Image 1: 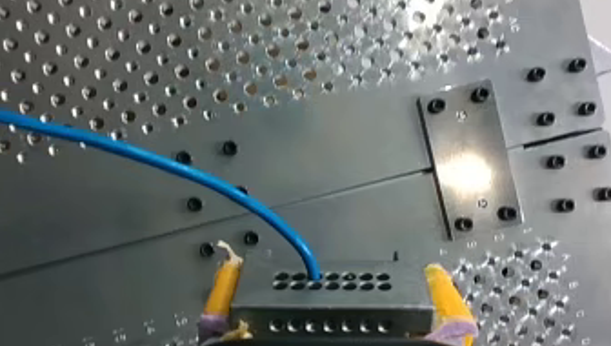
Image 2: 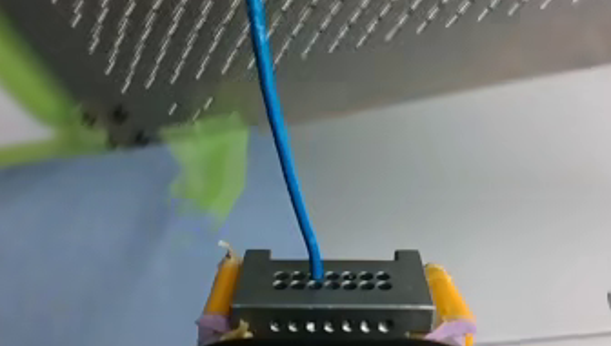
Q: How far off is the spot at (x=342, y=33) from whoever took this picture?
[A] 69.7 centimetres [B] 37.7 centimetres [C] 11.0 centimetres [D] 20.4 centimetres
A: B
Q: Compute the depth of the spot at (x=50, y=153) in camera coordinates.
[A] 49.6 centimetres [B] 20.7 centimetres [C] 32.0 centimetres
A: A
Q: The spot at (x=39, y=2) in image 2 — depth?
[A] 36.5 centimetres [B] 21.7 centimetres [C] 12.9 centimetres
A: A
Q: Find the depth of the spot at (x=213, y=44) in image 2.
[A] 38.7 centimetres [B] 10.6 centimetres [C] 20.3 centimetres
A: A
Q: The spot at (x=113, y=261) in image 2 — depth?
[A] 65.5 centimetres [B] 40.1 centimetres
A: A
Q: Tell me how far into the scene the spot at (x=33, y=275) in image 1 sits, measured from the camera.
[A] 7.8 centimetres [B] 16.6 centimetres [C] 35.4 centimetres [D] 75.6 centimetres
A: C
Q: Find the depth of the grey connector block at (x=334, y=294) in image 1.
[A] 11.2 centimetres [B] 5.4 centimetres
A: A
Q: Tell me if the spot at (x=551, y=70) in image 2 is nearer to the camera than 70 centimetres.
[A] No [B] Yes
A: B
